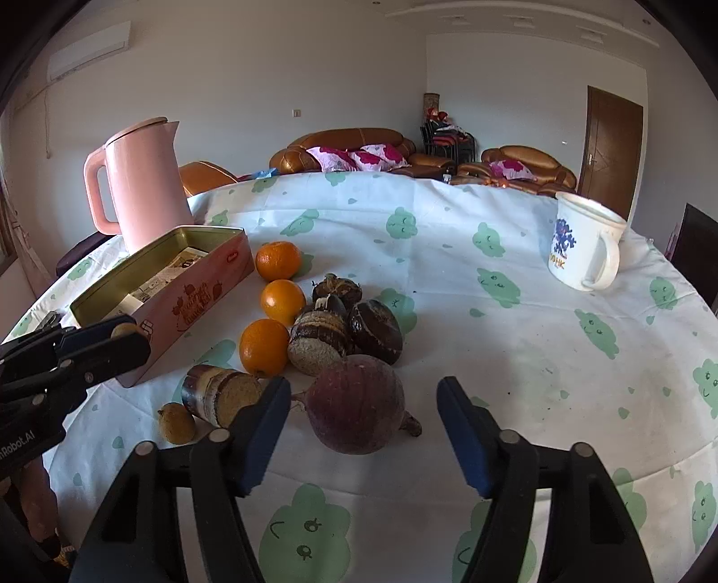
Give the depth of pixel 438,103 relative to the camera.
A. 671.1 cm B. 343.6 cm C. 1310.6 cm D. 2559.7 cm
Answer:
B. 343.6 cm
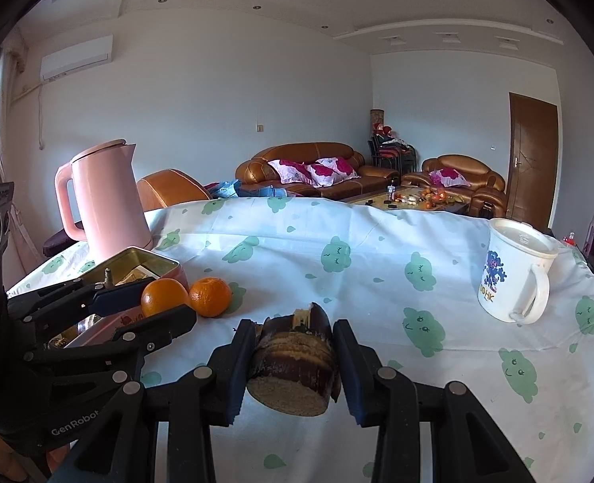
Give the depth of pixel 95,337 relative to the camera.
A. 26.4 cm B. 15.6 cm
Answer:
B. 15.6 cm
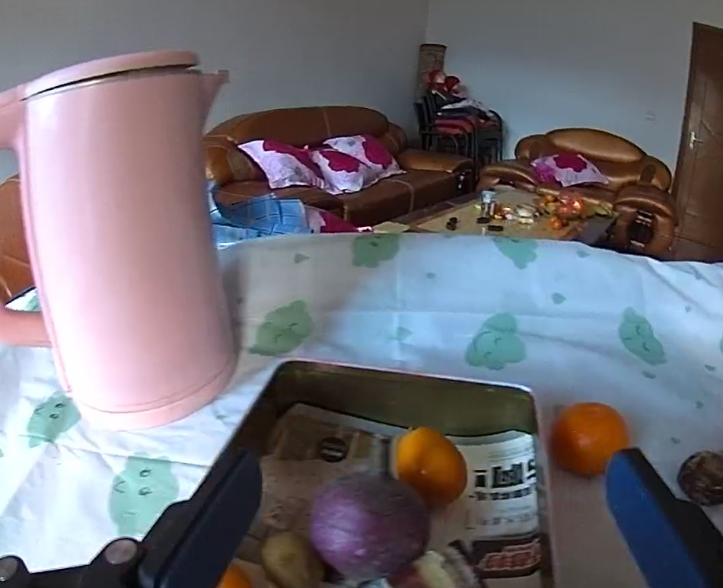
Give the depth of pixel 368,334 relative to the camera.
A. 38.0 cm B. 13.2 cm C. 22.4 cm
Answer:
A. 38.0 cm
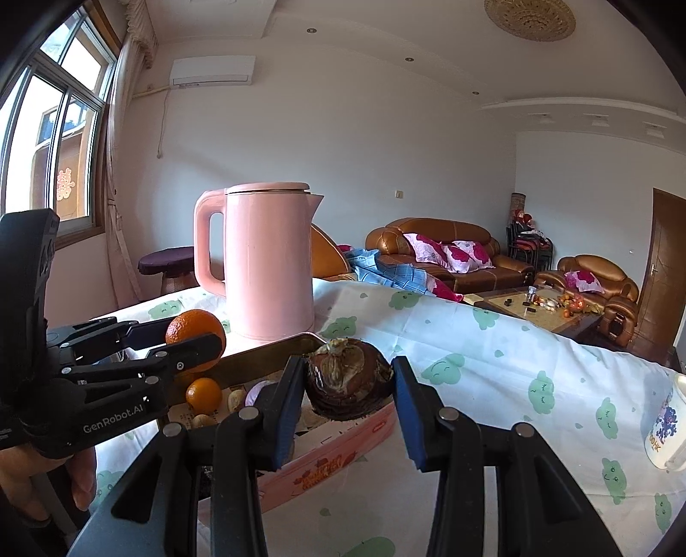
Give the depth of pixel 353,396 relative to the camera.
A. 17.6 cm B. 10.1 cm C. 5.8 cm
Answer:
B. 10.1 cm
